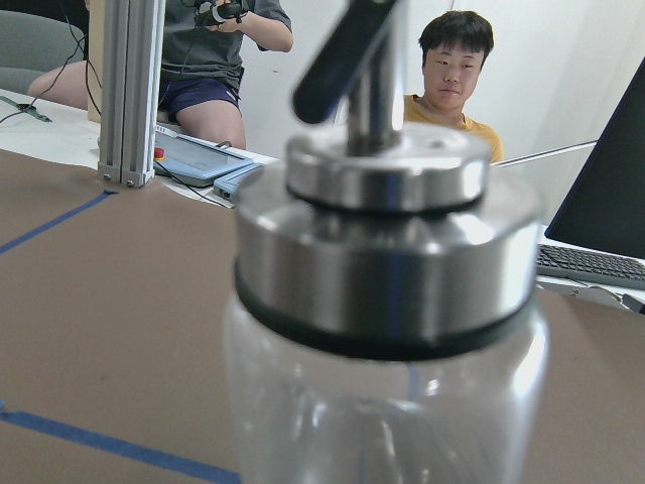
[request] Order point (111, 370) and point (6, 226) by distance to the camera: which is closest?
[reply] point (111, 370)
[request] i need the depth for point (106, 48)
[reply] roughly 55.7 centimetres
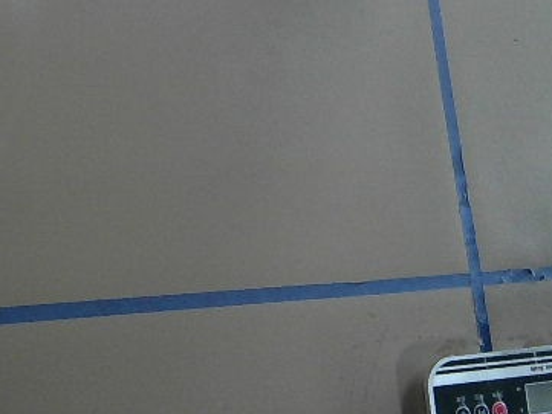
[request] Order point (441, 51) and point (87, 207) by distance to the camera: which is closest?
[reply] point (87, 207)
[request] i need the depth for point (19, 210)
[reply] roughly 41.5 centimetres
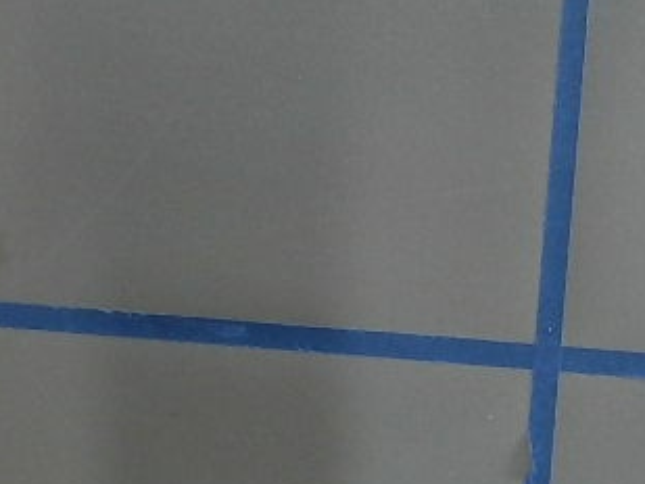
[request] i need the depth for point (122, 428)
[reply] roughly 38.8 centimetres
